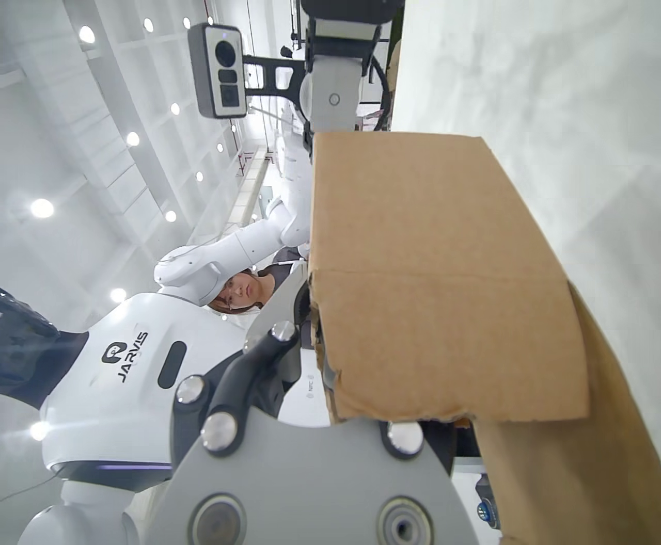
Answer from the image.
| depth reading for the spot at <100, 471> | 28.1 cm |
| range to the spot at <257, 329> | 9.4 cm |
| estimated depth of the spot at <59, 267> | 337.6 cm |
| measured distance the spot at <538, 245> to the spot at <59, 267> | 510.8 cm |
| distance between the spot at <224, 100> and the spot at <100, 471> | 45.9 cm |
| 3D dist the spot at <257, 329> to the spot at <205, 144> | 724.6 cm |
